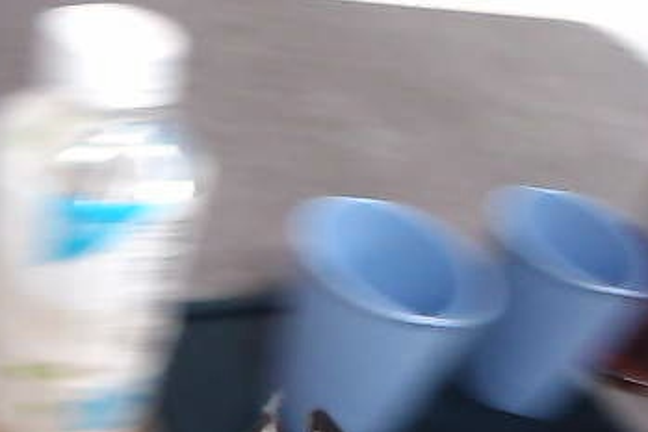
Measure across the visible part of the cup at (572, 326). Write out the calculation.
Physical span ≈ 12.8 cm
Edges: (561, 412), (589, 198)
Span in the image = √((589 - 561)² + (412 - 198)²) = 216 px
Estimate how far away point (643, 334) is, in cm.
51.3
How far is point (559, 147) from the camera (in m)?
0.792
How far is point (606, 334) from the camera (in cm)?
43.2
